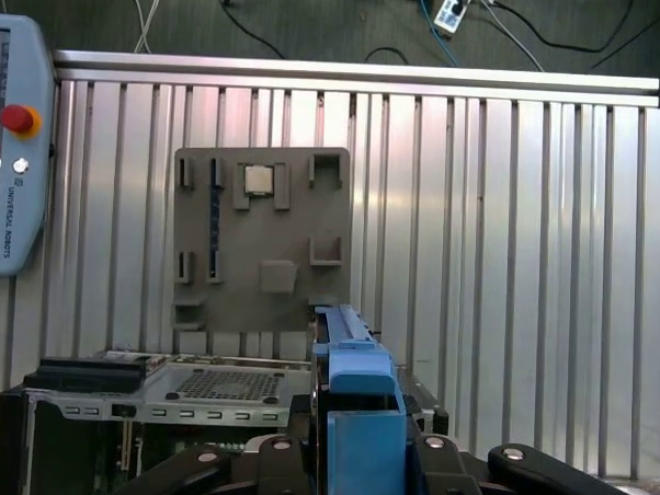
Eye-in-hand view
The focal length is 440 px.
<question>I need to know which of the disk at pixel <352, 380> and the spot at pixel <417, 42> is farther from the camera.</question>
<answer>The spot at pixel <417, 42> is further away.</answer>
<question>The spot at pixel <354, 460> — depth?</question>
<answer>It's about 11.4 centimetres away.</answer>
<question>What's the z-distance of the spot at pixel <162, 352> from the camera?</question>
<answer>Estimated at 51.3 centimetres.</answer>
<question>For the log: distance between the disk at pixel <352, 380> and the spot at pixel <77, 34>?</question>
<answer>About 166.2 centimetres apart.</answer>
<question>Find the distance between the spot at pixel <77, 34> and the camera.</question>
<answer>137.2 centimetres, roughly.</answer>
